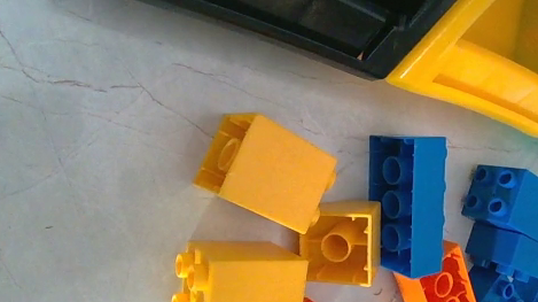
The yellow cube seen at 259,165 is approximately 0.031 m in width.
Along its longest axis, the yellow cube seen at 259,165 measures 0.048 m.
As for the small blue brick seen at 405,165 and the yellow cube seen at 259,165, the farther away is the small blue brick.
